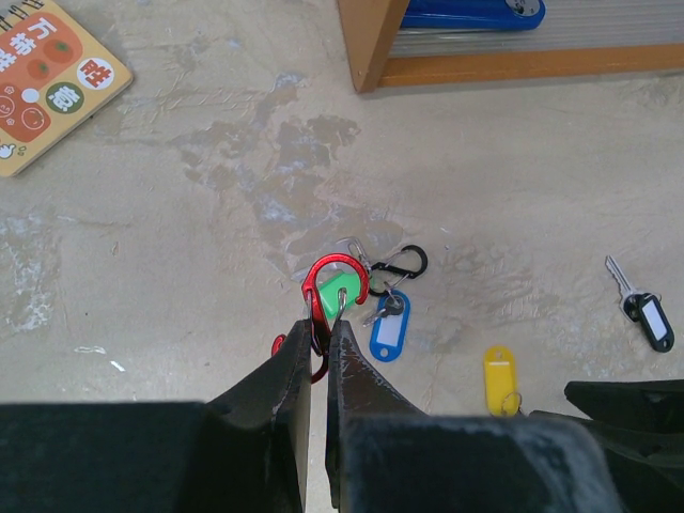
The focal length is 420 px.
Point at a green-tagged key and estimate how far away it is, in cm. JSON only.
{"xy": [345, 280], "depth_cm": 28.3}
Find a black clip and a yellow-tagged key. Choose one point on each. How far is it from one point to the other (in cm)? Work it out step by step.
Black clip: pixel (381, 266), depth ≈ 28.7 cm
Yellow-tagged key: pixel (504, 400), depth ≈ 28.4 cm
Difference in the image plane ≈ 12.5 cm
Depth difference = 28.7 − 28.4 = 0.3 cm
Distance = √(difference in the image plane² + depth difference²) = √(12.5² + 0.3²) = 12.5 cm
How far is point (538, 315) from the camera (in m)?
0.305
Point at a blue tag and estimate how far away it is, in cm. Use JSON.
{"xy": [388, 336], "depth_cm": 28.2}
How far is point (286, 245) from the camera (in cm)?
28.4
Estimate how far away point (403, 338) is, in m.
0.283
